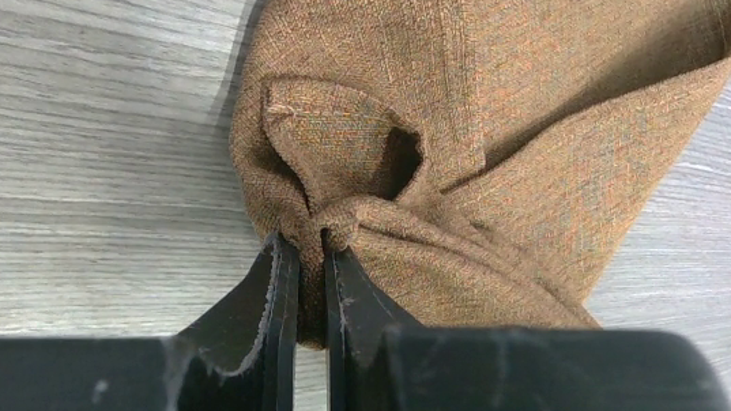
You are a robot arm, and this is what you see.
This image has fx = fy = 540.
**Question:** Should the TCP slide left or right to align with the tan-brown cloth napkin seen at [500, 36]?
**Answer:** From the hand's current position, the tan-brown cloth napkin seen at [500, 36] is to the right.

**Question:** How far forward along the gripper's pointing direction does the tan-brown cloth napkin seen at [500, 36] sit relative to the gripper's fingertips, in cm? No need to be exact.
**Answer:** The axial distance from the jaws to the tan-brown cloth napkin seen at [500, 36] is 8 centimeters.

